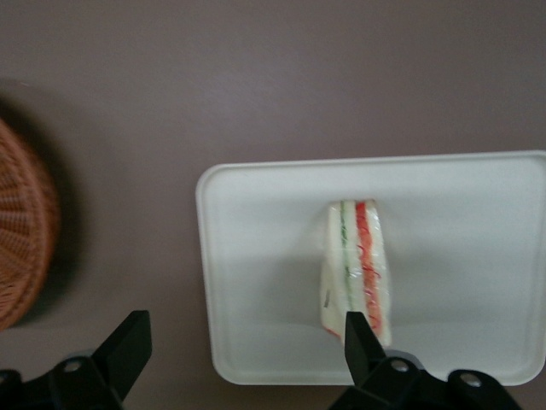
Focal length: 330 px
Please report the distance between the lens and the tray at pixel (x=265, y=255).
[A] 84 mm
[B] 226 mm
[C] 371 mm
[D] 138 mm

[C]

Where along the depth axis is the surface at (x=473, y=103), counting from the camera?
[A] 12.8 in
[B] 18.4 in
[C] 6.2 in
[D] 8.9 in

[A]

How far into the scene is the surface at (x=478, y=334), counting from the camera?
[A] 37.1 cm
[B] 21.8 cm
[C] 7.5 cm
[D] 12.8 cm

[A]

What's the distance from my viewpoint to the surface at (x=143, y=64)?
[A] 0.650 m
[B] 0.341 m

[B]

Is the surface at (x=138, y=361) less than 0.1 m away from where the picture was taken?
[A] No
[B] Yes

[A]

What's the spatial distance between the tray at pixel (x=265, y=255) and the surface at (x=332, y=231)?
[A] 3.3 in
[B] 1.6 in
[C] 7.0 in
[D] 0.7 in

[A]

